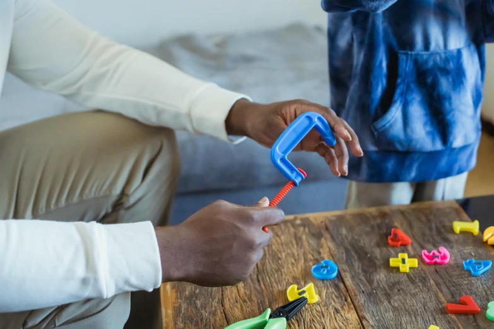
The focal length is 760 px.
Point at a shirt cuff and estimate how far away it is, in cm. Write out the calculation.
Pixel: (132, 257)
Edge pixels: (128, 224), (135, 290)
Size in the image = √((135 − 128)² + (290 − 224)²) = 66 px
Physical size ≈ 8.6 cm
Depth = focal length × physical size / size in the image = 760 × 8.6 / 66 = 99.0 cm
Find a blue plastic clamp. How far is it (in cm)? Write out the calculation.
Pixel: (296, 138)
Edge pixels: (277, 169), (320, 115)
Size in the image = √((320 − 277)² + (169 − 115)²) = 69 px
Physical size ≈ 10.0 cm
Depth = focal length × physical size / size in the image = 760 × 10.0 / 69 = 110.1 cm
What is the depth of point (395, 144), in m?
1.296
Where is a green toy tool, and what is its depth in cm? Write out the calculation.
Pixel: (272, 317)
Edge pixels: (224, 328), (308, 300)
Size in the image = √((308 − 224)² + (328 − 300)²) = 89 px
Physical size ≈ 12.6 cm
Depth = focal length × physical size / size in the image = 760 × 12.6 / 89 = 107.6 cm
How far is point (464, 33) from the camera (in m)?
1.260
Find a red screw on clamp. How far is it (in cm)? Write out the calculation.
Pixel: (283, 193)
Edge pixels: (262, 230), (301, 169)
Size in the image = √((301 − 262)² + (230 − 169)²) = 72 px
Physical size ≈ 10.1 cm
Depth = focal length × physical size / size in the image = 760 × 10.1 / 72 = 106.6 cm
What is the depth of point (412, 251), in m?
1.218
